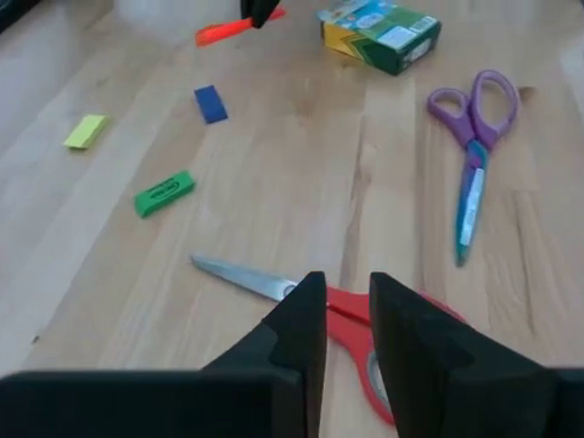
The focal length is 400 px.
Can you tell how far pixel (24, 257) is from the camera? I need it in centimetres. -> about 30.3 cm
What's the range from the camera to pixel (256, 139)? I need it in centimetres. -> about 35.4 cm
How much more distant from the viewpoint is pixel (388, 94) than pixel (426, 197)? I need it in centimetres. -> about 8.0 cm
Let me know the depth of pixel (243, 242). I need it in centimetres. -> about 28.7 cm
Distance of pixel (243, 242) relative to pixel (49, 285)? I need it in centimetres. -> about 14.0 cm
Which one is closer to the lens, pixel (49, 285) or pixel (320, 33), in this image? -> pixel (49, 285)
